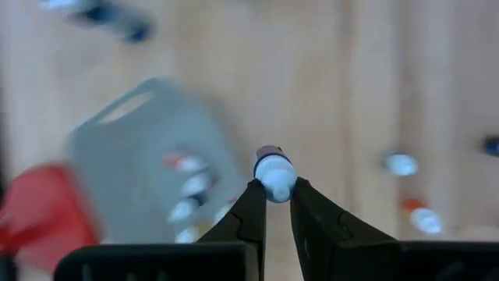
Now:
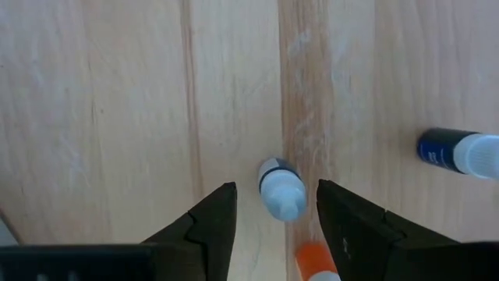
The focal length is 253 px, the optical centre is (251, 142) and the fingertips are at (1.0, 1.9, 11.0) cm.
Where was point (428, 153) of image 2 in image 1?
[490, 149]
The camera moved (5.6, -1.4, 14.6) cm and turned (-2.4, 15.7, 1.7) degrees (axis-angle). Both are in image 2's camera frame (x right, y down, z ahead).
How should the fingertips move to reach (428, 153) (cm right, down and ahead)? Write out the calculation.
Match in image 1: (490, 149)
Lens distortion: small
Without the rotation = (490, 149) rotated by (2.4, -15.7, -1.7) degrees = (384, 133)
Shift in x = 384 - 428 = -44 px
Pixels from centre = 384 - 251 = 133 px
Depth = (focal length · move right - pixels from centre · move ahead) / shift = (253 · 5.6 - 133 · 14.6) / (-44) = (1416.8 - 1941.8) / (-44) = -525 / (-44) = 11.9 cm
Right of the camera = (x - centre x) · depth / focal length = (428 - 251) · 11.9 / 253 = 8.3 cm
Down from the camera = (y - centre y) · depth / focal length = (153 - 142) · 11.9 / 253 = 0.5 cm
From the fingertips = (right, down, depth) - fingertips = (8.3, 0.5, 11.9) - (1.0, 1.9, 11.0) = (7.3, -1.4, 0.9) cm
Would the fingertips close on that exact spot? no
